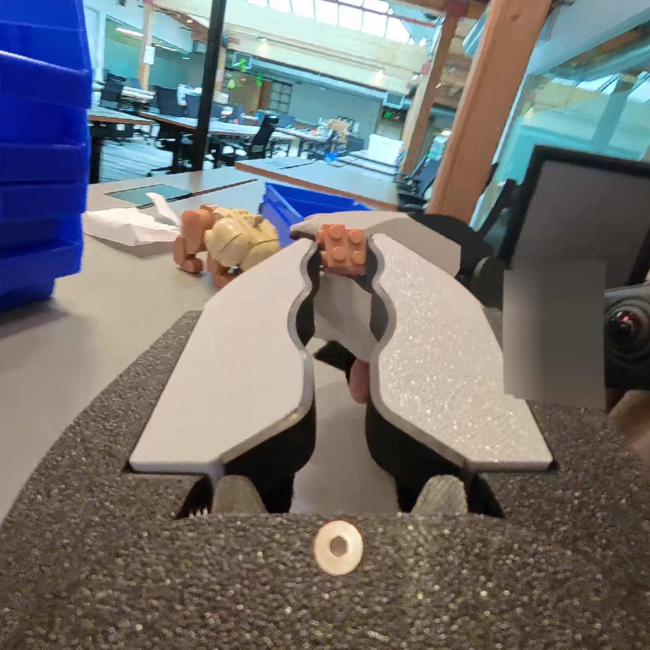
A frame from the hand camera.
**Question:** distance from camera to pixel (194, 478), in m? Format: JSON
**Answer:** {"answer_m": 0.067}

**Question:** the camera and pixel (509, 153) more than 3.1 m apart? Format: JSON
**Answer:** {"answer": true}

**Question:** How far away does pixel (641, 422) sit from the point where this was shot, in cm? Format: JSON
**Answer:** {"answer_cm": 27.8}

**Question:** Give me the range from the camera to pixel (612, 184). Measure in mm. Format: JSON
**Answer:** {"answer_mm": 653}

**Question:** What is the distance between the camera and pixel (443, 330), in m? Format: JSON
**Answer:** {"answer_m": 0.088}

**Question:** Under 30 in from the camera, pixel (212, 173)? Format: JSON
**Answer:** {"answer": false}

